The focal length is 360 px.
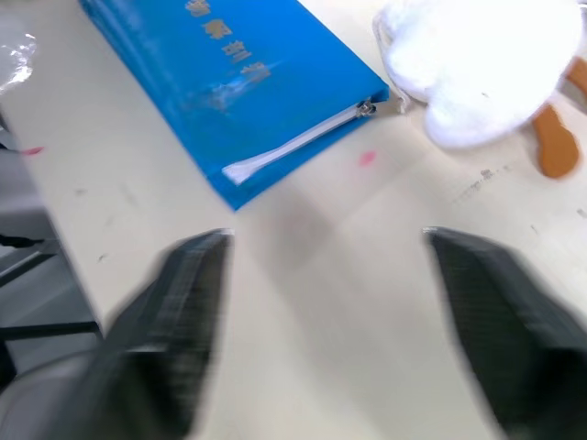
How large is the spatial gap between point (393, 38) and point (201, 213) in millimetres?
116

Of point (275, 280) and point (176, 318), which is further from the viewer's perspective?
point (275, 280)

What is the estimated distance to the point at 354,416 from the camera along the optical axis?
0.377 feet

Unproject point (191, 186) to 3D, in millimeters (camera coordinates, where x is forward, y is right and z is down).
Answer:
(154, -43, -13)

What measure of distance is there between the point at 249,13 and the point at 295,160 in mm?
87

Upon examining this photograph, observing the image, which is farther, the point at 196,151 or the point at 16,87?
the point at 16,87

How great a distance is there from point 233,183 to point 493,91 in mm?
110

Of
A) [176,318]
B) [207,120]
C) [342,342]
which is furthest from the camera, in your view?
[207,120]

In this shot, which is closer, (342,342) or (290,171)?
(342,342)

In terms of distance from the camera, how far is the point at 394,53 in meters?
0.156

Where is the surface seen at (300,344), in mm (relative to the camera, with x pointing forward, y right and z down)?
(125, 3, 44)

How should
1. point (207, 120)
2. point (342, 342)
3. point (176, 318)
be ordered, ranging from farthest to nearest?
point (207, 120), point (342, 342), point (176, 318)

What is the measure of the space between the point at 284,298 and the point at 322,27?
0.434 ft

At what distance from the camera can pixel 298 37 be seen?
0.570 ft

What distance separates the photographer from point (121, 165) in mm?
159

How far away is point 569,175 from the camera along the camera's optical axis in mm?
149

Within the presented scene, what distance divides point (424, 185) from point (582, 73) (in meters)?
0.092

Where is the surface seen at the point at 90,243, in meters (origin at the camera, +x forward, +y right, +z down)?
(0.146, -0.082, 0.011)

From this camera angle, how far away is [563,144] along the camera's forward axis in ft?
0.491

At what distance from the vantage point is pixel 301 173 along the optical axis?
0.155 m

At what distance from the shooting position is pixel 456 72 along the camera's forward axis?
145 millimetres

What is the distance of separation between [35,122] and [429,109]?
184 mm

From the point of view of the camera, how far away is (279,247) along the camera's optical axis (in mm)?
142
